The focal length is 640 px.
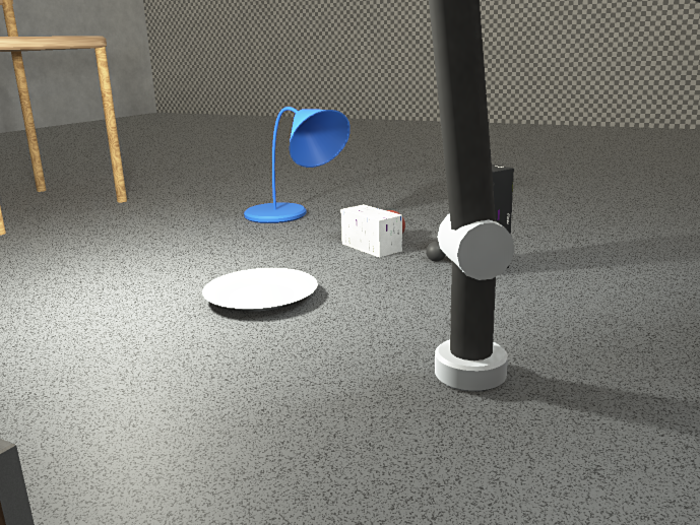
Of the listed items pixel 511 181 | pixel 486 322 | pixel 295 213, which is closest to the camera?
pixel 486 322

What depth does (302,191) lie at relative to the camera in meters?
1.945

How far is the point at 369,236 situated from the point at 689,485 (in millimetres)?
808

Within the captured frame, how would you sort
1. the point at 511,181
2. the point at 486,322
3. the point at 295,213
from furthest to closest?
the point at 295,213
the point at 511,181
the point at 486,322

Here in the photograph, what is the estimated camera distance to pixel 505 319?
1.002 metres

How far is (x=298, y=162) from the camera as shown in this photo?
1408 mm

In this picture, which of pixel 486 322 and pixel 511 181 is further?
pixel 511 181

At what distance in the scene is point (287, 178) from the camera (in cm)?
215.2

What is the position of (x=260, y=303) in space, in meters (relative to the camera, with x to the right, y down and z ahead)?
(-0.151, 0.069, 1.086)

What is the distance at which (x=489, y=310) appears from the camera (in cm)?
78.5

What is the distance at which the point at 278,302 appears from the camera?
1088mm

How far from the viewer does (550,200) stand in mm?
1737

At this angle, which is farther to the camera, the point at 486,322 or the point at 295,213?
the point at 295,213

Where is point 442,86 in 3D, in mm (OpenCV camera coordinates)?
(101, -193, 703)

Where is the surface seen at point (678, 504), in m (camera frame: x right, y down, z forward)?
(0.303, 0.224, 0.595)

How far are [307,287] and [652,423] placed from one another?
1.938 ft

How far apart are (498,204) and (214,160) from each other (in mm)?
1616

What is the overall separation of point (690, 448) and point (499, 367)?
21.9 cm

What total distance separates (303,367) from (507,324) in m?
0.328

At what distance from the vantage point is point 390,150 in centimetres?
264.7

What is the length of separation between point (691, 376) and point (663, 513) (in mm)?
289

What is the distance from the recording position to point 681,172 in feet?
6.719
